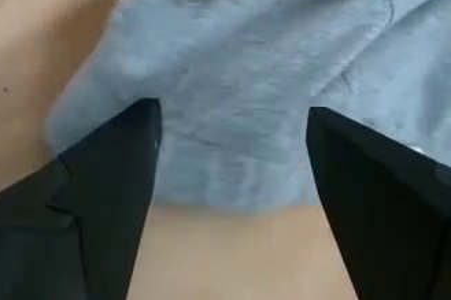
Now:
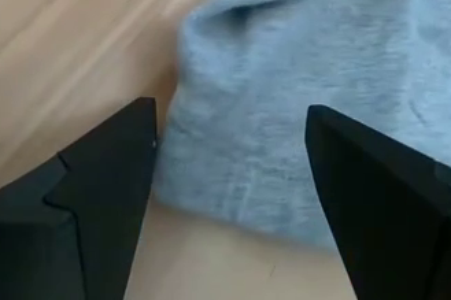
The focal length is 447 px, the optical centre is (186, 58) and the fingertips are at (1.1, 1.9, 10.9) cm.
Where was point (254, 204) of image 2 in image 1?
[174, 171]
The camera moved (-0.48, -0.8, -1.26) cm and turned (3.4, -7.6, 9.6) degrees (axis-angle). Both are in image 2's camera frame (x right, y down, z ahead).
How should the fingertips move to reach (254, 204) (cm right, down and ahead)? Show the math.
Match in image 1: (174, 171)
Lens distortion: small
With the camera's turn undone = (174, 171) rotated by (-3.4, 7.6, -9.6) degrees = (255, 196)
Shift in y = 196 − 204 = -8 px, too small to triangulate
Depth ≈ 12.5 cm
Right of the camera = (x − centre x) × depth ÷ focal length = (254 − 186) × 12.5 ÷ 447 = 1.9 cm
Down from the camera = (y − centre y) × depth ÷ focal length = (204 − 58) × 12.5 ÷ 447 = 4.1 cm
From the fingertips = (right, down, depth) − fingertips = (1.9, 4.1, 12.5) − (1.1, 1.9, 10.9) = (0.8, 2.2, 1.6) cm
Between the fingers? no
